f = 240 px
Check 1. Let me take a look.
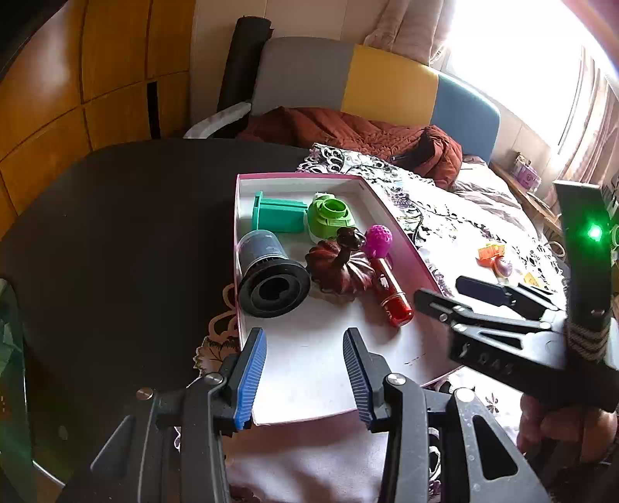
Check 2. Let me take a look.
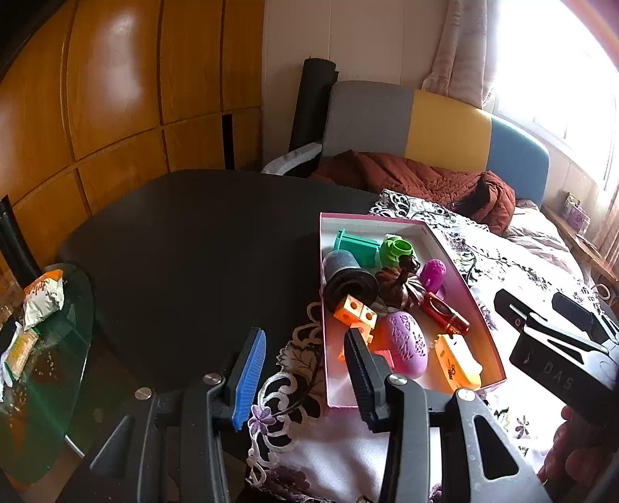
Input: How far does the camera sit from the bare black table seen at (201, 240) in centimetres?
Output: 36.9
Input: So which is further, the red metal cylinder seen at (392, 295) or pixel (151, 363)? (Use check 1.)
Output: red metal cylinder seen at (392, 295)
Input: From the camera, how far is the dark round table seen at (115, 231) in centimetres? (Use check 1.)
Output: 24.7
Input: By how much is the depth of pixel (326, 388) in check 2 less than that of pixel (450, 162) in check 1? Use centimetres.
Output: 44.1
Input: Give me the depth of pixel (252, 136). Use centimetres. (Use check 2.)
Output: 122.8
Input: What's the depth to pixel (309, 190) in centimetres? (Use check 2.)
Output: 52.5
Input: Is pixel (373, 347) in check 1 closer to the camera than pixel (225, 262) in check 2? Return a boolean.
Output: True
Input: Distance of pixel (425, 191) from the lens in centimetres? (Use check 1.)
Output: 42.9
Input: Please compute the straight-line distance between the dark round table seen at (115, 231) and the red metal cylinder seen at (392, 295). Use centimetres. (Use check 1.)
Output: 34.9
